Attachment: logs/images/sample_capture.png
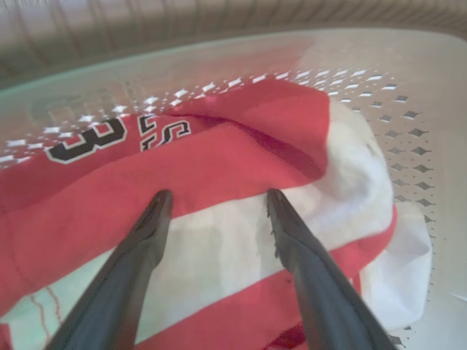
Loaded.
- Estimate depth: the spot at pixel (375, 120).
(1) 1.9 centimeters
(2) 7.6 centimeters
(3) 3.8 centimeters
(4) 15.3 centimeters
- (4) 15.3 centimeters
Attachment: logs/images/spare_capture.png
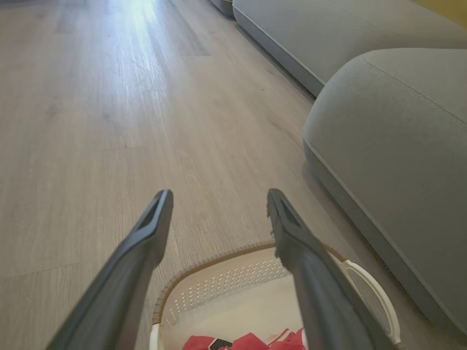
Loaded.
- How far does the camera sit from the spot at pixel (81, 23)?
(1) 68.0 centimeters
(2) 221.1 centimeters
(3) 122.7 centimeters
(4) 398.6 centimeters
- (3) 122.7 centimeters
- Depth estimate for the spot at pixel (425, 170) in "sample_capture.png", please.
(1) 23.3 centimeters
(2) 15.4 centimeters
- (2) 15.4 centimeters
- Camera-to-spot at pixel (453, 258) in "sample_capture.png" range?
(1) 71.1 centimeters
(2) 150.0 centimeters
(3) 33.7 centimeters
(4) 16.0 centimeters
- (4) 16.0 centimeters
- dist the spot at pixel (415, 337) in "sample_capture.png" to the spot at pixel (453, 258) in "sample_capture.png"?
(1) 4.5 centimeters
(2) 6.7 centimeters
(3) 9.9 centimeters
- (2) 6.7 centimeters
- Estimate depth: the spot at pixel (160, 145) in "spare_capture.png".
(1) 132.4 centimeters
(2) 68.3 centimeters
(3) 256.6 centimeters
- (2) 68.3 centimeters
